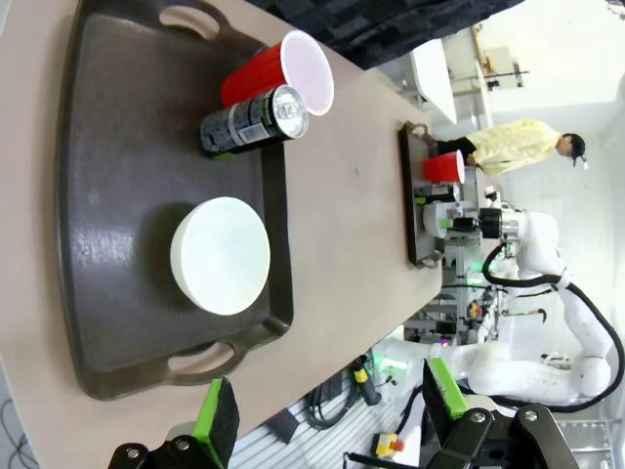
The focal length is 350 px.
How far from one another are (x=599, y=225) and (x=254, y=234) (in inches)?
184.11

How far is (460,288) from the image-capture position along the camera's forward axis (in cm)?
276.9

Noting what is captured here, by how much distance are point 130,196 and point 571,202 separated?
15.487 feet

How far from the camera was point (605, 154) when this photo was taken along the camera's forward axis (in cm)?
314.6

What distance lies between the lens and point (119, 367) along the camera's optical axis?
0.296m

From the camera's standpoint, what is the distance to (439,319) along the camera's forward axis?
9.569 feet

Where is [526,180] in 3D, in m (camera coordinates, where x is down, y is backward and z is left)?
(-0.782, -3.833, -2.808)

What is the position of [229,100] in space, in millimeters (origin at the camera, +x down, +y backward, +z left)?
(-173, -401, 92)

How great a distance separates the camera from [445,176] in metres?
0.961

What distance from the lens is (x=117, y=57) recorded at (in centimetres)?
28.7

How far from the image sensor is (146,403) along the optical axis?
32.5cm

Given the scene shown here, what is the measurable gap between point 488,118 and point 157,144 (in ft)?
12.630

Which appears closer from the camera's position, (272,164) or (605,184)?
(272,164)

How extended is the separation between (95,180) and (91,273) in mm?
84

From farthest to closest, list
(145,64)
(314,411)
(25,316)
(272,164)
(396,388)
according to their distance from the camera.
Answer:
(396,388) > (314,411) > (272,164) > (145,64) > (25,316)

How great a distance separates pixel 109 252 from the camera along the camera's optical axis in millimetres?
295

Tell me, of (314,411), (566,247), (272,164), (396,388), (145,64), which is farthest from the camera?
(566,247)

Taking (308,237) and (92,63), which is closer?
(92,63)

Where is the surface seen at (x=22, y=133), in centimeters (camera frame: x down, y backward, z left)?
(-9.0, -21.7, 23.3)

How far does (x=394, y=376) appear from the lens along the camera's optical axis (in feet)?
3.433

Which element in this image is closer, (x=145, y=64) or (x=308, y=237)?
(x=145, y=64)

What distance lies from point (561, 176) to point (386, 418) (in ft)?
13.173

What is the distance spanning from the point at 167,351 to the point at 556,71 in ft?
16.120
